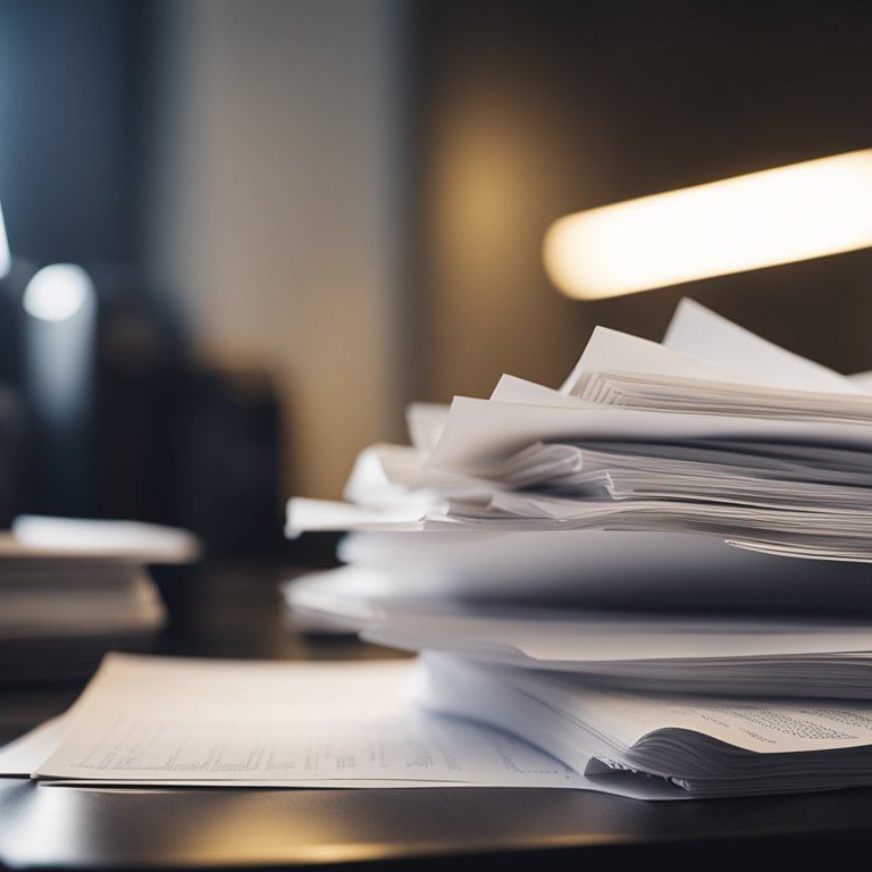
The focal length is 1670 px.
<question>Camera-to-loose paper on desk @ column 285, row 731 range? No need to be exact. Spell it out.</question>
<answer>Fifty-five centimetres</answer>
